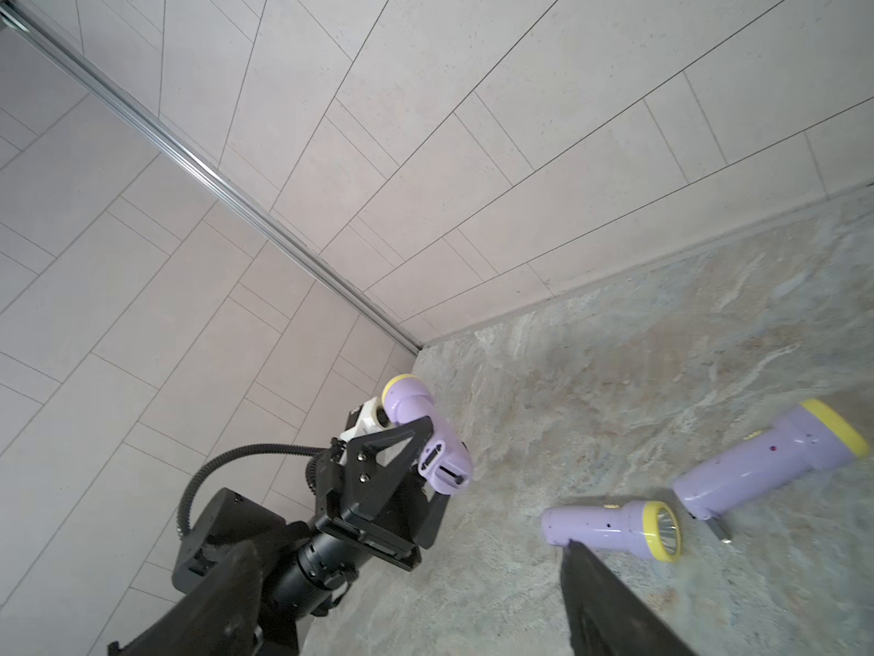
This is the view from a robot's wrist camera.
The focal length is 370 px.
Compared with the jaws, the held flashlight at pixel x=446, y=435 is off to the right.
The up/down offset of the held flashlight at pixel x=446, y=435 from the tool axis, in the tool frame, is 0.100 m down.
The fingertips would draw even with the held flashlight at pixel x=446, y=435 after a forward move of 0.169 m.
